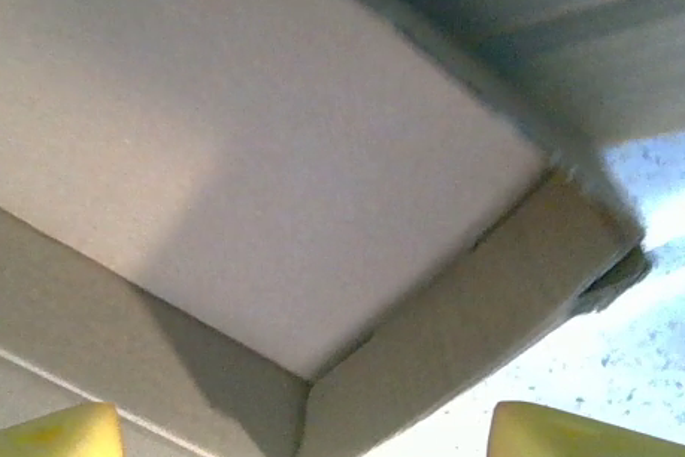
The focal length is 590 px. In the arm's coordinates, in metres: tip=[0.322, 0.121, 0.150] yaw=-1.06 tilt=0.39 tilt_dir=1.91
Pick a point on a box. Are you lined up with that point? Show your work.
Box: pixel (117, 132)
Where the gripper would land: (442, 180)
Gap right in the picture ≈ -0.114 m
Gap up in the picture ≈ 0.015 m
Picture right, in the arm's axes = (cos(yaw), sin(yaw)) = (cos(-1.06), sin(-1.06)) = (0.489, -0.872)
Picture up, in the arm's axes = (-sin(yaw), cos(yaw)) = (0.872, 0.489)
Move = gap right · picture right + gap up · picture up = -0.114 · (0.489, -0.872) + 0.015 · (0.872, 0.489) = (-0.043, 0.107) m
Target = tip + move = (0.322, 0.121) + (-0.043, 0.107) = (0.279, 0.228) m
Length of the move = √((-0.043)² + 0.107²) = 0.115 m
Lined up (within 0.02 m)? 0.115 ≥ 0.02, so no
